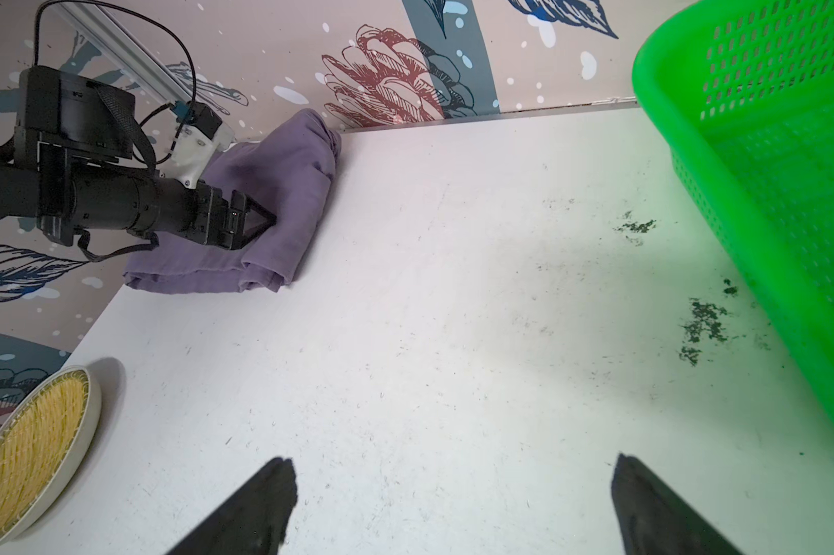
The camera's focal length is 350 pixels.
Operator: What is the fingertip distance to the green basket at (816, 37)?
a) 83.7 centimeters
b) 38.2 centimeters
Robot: b) 38.2 centimeters
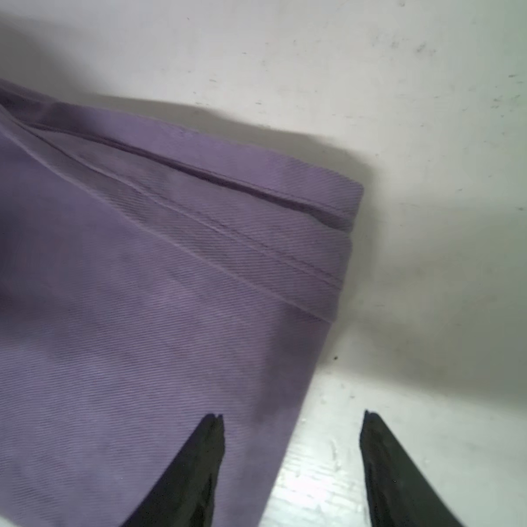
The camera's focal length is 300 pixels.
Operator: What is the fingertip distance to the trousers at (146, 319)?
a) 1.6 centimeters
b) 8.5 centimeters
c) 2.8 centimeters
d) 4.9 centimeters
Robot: b) 8.5 centimeters
